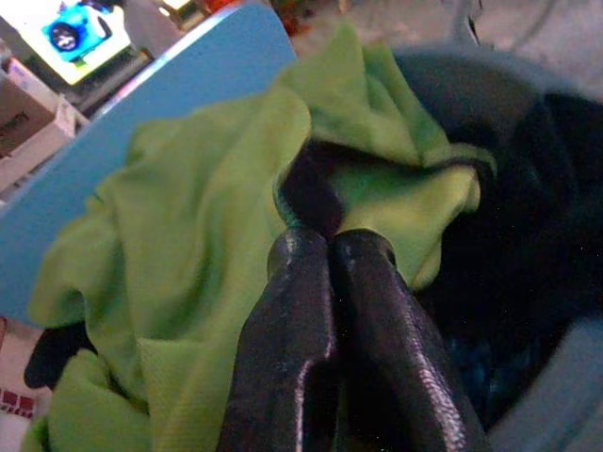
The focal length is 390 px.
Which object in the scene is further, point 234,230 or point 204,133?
point 204,133

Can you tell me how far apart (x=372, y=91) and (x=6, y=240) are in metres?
0.30

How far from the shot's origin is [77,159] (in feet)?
1.04

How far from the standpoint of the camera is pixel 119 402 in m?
0.15

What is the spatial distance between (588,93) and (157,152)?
22.5cm

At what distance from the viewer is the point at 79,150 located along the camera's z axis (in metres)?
0.32

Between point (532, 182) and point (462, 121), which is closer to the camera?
point (532, 182)

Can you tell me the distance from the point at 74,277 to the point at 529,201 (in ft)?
0.67

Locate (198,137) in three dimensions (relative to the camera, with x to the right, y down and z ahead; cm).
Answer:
(-6.7, -5.7, 24.4)

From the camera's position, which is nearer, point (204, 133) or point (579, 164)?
point (579, 164)

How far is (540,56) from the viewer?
1.03 m

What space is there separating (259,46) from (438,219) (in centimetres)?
31.7

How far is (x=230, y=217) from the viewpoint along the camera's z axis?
187 millimetres

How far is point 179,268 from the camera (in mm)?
187

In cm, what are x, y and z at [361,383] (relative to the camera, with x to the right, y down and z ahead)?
(0.9, 2.5, 6.1)

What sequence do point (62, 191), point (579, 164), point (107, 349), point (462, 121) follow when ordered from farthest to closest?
point (62, 191)
point (462, 121)
point (107, 349)
point (579, 164)

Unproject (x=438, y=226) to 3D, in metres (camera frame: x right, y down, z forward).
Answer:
(0.047, 0.000, 0.133)

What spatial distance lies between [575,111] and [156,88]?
317 millimetres

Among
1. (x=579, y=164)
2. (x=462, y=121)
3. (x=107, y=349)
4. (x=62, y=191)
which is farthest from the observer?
(x=62, y=191)

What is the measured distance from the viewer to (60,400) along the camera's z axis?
152 millimetres

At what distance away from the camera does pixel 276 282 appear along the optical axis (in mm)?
71

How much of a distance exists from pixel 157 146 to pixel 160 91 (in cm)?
12.6

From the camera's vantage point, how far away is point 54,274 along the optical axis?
0.20 m
